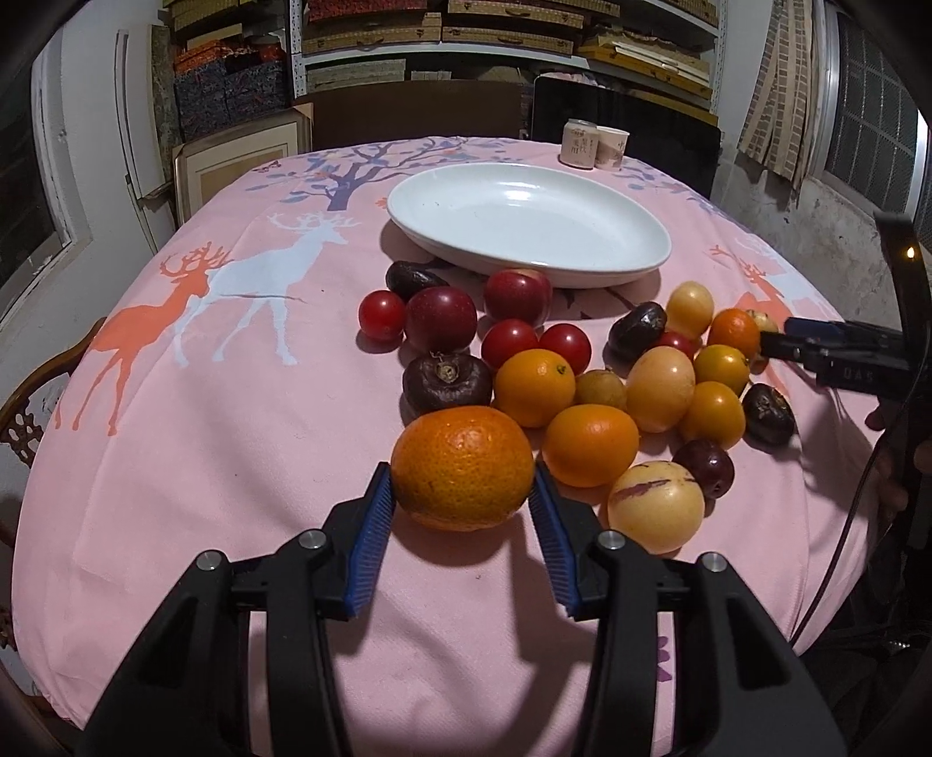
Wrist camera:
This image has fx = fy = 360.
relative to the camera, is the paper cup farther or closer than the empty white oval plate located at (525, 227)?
Farther.

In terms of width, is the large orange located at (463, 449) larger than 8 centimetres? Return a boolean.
False

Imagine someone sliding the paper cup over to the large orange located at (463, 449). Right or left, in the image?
Left.

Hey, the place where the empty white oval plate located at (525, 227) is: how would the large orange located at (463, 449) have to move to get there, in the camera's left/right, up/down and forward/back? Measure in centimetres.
Right 5.9 centimetres, up 16.4 centimetres, forward 20.6 centimetres.

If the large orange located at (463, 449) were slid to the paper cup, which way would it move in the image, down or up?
Up.

